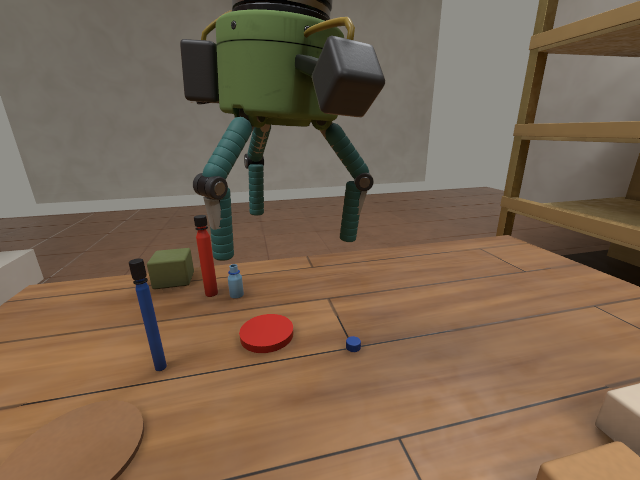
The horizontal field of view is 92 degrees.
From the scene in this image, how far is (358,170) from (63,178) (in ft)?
20.429

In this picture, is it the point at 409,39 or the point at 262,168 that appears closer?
the point at 262,168

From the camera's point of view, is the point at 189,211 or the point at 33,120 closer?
the point at 189,211

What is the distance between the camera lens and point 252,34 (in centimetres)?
17.0

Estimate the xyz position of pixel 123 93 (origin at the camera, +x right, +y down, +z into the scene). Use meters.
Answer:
(-2.973, -2.217, 4.682)

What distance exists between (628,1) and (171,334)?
4.105m

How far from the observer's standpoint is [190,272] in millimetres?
548

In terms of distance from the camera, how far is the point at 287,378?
33.0 centimetres

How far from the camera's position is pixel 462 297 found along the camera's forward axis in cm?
48.1

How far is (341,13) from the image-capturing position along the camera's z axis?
499.5cm

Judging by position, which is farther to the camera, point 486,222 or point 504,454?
point 486,222

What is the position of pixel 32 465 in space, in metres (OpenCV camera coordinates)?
(-0.226, 0.177, 0.243)

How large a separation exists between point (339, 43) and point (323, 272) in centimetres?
46.6

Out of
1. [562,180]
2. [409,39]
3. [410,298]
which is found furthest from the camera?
[409,39]

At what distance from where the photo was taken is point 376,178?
604.8cm

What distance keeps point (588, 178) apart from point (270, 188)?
4.406m

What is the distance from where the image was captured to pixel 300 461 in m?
0.247

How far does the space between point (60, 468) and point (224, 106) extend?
301mm

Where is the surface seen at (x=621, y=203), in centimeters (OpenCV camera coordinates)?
(203.4, -24.6, 208.7)

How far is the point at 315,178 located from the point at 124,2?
12.234 ft

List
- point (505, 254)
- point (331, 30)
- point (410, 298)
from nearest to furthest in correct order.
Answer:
point (331, 30) < point (410, 298) < point (505, 254)

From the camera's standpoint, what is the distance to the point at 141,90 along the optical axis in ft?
15.489

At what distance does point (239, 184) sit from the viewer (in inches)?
216.43
